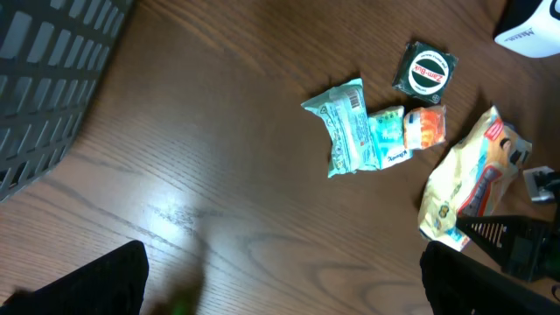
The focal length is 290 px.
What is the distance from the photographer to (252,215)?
39.3 centimetres

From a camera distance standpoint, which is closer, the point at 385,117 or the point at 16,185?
the point at 16,185

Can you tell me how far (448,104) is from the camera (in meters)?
0.410

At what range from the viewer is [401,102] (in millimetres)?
397

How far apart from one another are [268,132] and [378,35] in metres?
0.194

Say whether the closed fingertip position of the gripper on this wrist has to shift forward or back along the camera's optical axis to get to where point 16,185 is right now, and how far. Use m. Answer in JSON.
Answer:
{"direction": "forward", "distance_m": 0.142}

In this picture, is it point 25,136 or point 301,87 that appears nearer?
point 25,136

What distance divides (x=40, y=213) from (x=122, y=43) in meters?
0.230

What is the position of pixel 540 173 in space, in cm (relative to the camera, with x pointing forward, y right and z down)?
(33.2, 30.5, 1.8)

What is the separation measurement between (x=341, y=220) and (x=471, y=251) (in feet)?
0.794

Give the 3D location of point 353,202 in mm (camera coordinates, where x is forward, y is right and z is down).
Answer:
(416, 104, 65)

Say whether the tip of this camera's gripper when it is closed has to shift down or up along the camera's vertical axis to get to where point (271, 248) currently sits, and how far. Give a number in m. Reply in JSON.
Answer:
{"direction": "down", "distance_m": 0.095}

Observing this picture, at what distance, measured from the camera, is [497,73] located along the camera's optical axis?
41.4cm

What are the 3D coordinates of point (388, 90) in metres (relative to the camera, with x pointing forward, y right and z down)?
(0.390, 0.147, -0.093)

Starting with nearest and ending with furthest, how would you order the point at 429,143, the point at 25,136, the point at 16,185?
the point at 25,136, the point at 16,185, the point at 429,143

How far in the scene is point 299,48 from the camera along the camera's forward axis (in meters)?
0.359

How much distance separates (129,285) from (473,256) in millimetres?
550

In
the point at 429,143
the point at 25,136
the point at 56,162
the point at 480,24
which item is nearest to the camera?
the point at 25,136

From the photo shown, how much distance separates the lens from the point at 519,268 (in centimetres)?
31.4

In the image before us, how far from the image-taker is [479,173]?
0.398 metres

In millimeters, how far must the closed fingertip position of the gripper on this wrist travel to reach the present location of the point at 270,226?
313

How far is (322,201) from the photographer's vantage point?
0.407m

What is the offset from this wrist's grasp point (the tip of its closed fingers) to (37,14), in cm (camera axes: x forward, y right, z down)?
(7.5, -14.7, -12.1)

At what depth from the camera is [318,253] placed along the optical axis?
42.3 cm

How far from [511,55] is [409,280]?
376 millimetres

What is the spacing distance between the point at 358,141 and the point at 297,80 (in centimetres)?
11.0

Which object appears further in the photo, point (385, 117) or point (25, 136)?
point (385, 117)
